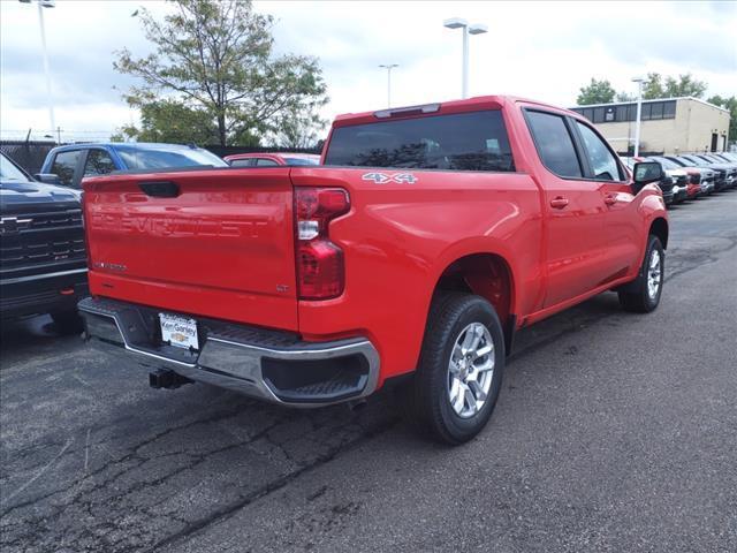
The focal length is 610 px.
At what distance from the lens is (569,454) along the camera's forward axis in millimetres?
3258

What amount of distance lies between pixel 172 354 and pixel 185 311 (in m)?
0.24

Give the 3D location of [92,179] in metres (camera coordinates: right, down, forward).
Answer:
(-1.58, -0.56, 3.49)

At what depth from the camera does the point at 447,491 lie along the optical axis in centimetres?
295

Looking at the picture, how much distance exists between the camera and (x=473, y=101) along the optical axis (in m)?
4.06

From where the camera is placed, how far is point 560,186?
4203 mm

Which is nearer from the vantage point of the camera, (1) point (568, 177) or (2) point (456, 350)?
(2) point (456, 350)

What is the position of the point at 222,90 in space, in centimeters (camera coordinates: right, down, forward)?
(-497, -634, 2077)

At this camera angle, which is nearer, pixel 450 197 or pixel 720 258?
pixel 450 197

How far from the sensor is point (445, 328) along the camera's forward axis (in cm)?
314

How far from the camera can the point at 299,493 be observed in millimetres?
2971

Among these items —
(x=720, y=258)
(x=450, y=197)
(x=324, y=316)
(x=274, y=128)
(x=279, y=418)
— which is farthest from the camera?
(x=274, y=128)

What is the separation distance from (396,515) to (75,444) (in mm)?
2031

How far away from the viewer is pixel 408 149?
4293 mm

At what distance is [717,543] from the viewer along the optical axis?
98.0 inches

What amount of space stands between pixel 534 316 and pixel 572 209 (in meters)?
0.84

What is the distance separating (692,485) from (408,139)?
107 inches

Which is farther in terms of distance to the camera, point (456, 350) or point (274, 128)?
point (274, 128)

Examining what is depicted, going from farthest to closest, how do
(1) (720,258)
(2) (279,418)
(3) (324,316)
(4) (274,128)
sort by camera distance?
(4) (274,128) → (1) (720,258) → (2) (279,418) → (3) (324,316)

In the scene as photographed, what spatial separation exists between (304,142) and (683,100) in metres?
43.1

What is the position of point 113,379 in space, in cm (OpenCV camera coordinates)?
(-195, 79, 465)

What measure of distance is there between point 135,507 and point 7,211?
314cm

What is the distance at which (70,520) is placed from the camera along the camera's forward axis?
9.23ft
